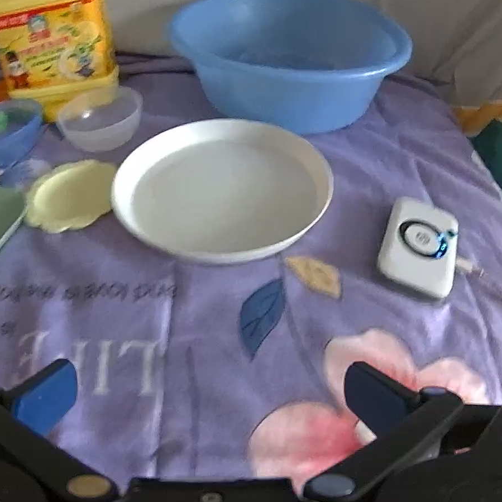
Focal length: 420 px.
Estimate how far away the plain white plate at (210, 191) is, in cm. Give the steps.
Physical size: about 18.9 cm
Opposite edges: (111, 191), (331, 191)
Size in the image = 331 - 111 = 220 px
Distance from the camera = focal length * physical size / size in the image = 420 * 18.9 / 220 = 36.1 cm
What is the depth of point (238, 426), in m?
0.235
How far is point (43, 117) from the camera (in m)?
0.479
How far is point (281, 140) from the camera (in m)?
0.398
